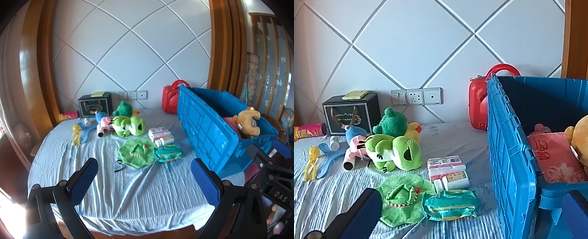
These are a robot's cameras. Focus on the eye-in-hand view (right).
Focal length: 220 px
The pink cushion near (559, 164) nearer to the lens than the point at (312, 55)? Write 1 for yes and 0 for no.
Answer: 1
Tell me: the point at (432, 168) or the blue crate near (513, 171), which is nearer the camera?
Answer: the blue crate near (513, 171)
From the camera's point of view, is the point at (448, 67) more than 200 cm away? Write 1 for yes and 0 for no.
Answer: 0
